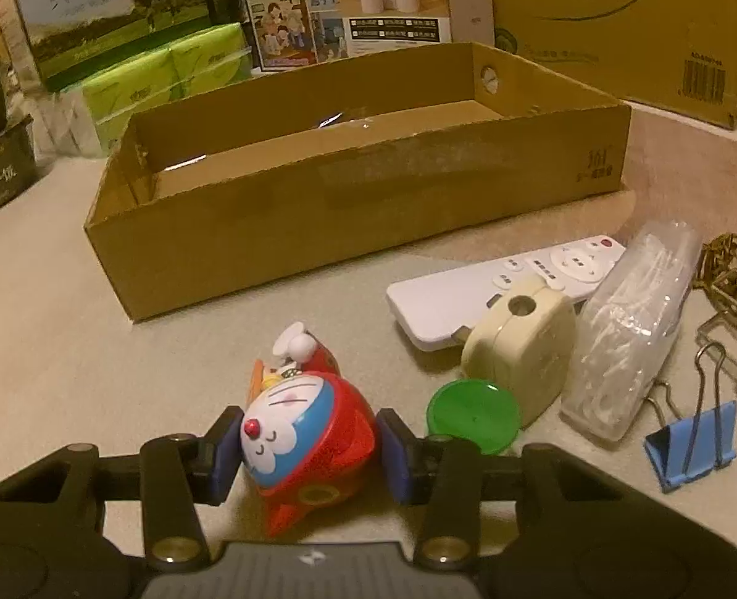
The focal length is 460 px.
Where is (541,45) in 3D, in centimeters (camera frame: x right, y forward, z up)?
(21.3, 45.9, 29.7)

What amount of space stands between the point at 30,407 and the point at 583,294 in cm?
27.8

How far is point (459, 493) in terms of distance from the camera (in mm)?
80

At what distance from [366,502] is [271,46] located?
644mm

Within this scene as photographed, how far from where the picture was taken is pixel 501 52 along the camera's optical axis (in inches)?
13.92

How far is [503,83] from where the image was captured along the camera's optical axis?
0.373 m

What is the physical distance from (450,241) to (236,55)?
474mm

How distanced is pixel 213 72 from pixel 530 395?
561 millimetres

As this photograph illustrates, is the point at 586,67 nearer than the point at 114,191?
No

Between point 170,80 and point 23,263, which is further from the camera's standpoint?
point 170,80

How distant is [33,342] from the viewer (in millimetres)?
221

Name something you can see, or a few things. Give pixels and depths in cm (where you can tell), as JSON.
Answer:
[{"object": "blue binder clip", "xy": [695, 449], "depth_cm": 13.2}, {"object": "green-capped bottle", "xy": [473, 418], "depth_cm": 13.5}, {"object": "white remote", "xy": [503, 285]}, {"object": "cream plug box", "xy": [522, 341], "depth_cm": 13.8}]

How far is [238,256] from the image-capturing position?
0.726ft

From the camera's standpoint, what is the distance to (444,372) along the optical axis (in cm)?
18.8

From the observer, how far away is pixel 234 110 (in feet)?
1.191

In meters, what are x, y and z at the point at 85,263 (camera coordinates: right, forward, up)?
(-0.197, 0.278, 0.026)

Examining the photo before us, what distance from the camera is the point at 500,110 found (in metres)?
0.396

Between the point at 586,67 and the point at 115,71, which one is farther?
the point at 586,67
